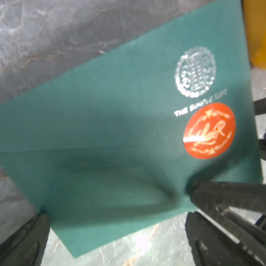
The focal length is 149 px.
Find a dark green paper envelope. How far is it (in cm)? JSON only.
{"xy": [101, 142], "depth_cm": 8.5}
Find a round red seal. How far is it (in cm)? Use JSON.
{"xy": [209, 131], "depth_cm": 9.0}
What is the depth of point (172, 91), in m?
0.08
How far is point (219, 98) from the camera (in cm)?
8.5
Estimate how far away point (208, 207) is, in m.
0.09
